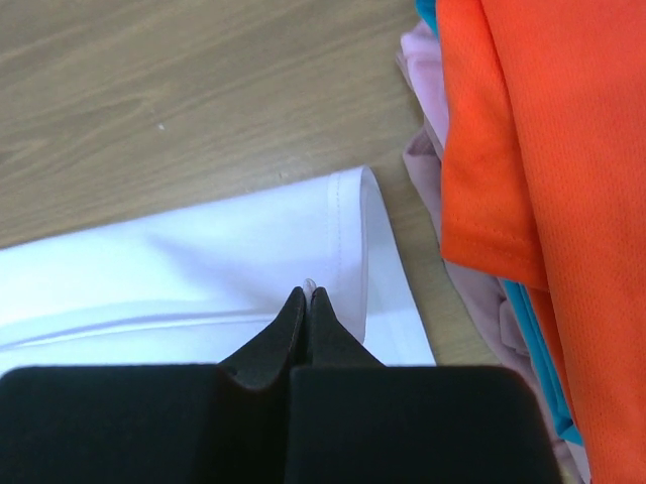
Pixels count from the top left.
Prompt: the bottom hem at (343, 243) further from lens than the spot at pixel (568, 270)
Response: yes

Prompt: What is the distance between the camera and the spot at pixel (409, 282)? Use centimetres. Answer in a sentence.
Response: The spot at pixel (409, 282) lies at roughly 22 centimetres from the camera.

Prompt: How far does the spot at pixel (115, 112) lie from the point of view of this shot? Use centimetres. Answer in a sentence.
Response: The depth of the spot at pixel (115, 112) is 24 centimetres.

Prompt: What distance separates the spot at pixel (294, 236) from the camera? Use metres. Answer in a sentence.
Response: From the lens, the spot at pixel (294, 236) is about 0.22 metres away.

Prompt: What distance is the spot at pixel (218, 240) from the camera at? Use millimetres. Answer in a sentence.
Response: The estimated depth of the spot at pixel (218, 240) from the camera is 227 millimetres.

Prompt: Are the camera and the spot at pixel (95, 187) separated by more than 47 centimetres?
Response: no

